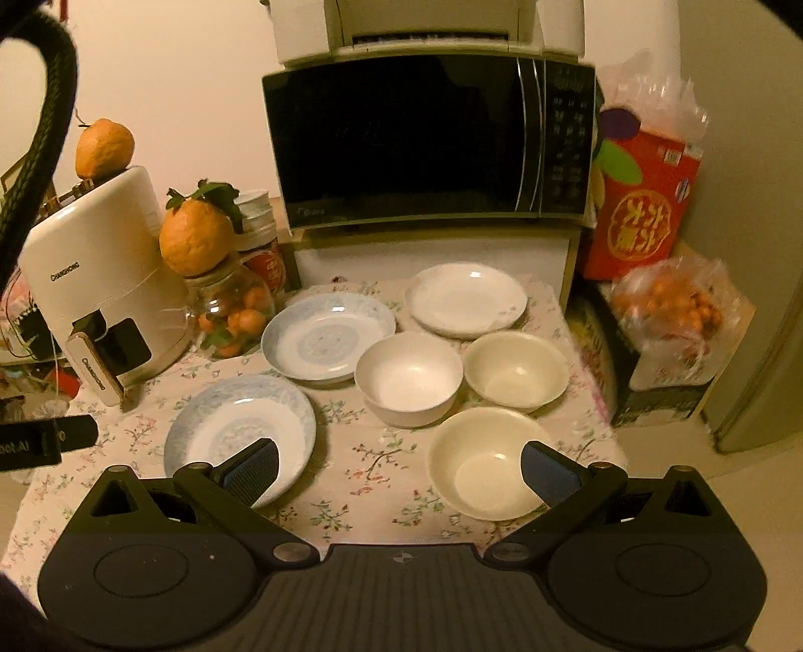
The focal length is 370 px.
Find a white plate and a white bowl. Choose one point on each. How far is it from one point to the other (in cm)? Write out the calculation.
White plate: pixel (466, 299), depth ≈ 52.5 cm
White bowl: pixel (408, 379), depth ≈ 42.1 cm
Difference in the image plane ≈ 13.6 cm
Depth difference = 52.5 - 42.1 = 10.4 cm
Total distance = √(difference in the image plane² + depth difference²) = √(13.6² + 10.4²) = 17.1 cm
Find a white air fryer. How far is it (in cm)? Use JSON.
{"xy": [96, 281], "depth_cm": 33.3}
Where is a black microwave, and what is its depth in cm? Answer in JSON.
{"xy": [426, 141], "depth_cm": 40.8}
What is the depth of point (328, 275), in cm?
59.7
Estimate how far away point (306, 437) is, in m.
0.36
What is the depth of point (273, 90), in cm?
35.8
